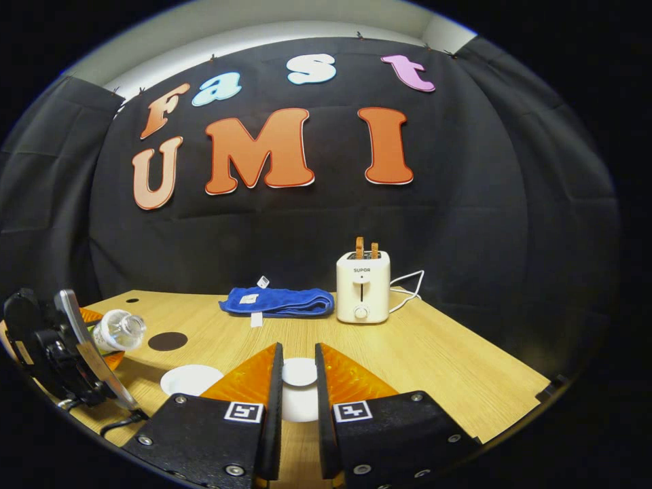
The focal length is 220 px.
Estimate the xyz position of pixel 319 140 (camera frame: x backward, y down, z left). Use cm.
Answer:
(-59.0, -35.8, 0.9)

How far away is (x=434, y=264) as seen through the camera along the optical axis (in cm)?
61.9

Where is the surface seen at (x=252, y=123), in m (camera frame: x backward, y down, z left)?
(-0.596, -0.468, 0.228)

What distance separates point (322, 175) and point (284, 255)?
297mm

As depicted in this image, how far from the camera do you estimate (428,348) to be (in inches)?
11.94

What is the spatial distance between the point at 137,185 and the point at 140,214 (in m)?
0.15

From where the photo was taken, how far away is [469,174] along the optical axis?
1.768ft

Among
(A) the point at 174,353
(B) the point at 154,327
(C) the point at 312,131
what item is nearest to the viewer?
(A) the point at 174,353

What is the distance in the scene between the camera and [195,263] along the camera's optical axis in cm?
65.0

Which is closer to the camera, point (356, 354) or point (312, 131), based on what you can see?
point (356, 354)

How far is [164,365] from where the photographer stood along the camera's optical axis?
0.23 m

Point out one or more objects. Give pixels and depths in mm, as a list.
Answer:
- coaster [167,341]: 319 mm
- toaster [362,288]: 426 mm
- towel [277,301]: 543 mm

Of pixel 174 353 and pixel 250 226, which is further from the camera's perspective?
pixel 250 226

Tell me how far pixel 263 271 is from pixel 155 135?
0.83 metres

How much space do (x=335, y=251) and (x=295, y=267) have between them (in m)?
0.14

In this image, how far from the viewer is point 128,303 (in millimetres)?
503

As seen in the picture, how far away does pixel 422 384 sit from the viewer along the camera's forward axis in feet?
0.69

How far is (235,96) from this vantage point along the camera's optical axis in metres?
0.59
